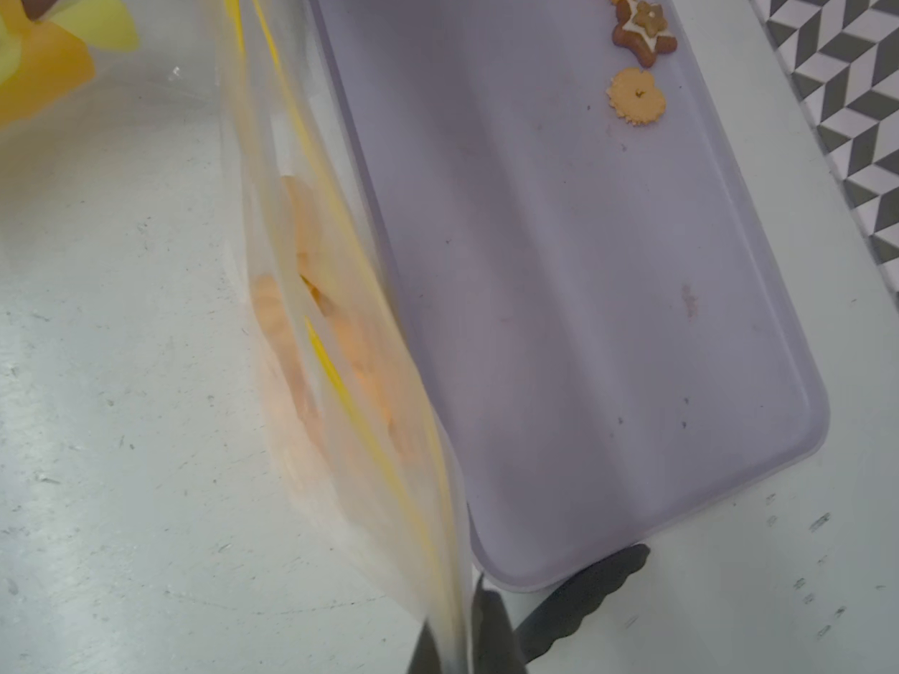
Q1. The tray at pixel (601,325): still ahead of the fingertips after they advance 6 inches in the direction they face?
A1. Yes

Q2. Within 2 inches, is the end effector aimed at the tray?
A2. No

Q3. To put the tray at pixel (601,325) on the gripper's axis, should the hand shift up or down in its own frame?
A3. Down

